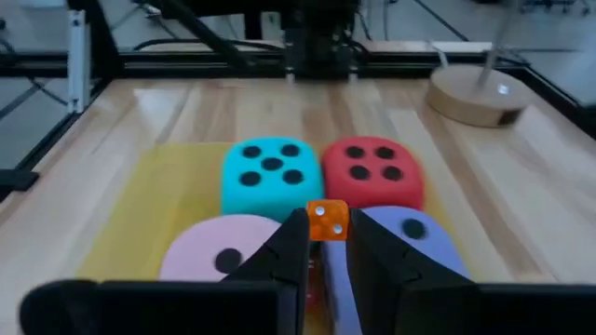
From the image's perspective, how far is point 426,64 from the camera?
0.547m

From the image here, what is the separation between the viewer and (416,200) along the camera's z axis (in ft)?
0.753

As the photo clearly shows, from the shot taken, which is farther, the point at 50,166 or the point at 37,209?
the point at 50,166

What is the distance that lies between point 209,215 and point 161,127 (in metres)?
0.184

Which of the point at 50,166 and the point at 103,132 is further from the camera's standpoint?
the point at 103,132

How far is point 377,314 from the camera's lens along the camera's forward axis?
0.235 feet

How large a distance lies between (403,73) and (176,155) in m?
0.422

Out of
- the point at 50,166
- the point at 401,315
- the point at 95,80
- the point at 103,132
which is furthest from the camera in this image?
the point at 95,80

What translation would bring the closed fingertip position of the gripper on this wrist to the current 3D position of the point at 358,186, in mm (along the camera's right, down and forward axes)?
(34, -5, 118)

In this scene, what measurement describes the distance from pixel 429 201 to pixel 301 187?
173 millimetres

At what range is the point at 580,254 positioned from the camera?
280 mm

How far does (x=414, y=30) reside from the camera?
315.5 cm

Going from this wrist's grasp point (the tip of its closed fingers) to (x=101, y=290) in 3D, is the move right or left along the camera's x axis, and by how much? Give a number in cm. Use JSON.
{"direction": "left", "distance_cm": 3.3}

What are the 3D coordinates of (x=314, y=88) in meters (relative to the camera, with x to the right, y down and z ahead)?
(0.026, -0.134, 0.510)

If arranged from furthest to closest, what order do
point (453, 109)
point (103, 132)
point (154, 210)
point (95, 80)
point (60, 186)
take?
point (95, 80) → point (453, 109) → point (103, 132) → point (60, 186) → point (154, 210)

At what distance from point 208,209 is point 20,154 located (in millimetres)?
260

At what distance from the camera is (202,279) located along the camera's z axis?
0.170 meters

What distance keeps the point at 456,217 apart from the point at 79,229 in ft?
1.234

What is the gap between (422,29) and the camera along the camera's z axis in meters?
3.184

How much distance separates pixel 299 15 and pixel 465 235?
1.309 ft

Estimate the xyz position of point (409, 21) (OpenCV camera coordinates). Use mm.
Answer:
(1233, -1644, 3368)

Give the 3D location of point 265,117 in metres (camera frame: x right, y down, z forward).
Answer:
(-0.048, -0.074, 0.442)

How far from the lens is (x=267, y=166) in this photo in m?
0.242

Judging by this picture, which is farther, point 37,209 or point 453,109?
point 453,109

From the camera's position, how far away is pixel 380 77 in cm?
54.1

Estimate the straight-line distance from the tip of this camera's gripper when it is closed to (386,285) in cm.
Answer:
4.4

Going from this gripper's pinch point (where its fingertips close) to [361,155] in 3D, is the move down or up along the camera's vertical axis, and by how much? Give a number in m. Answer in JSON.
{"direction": "up", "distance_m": 0.029}
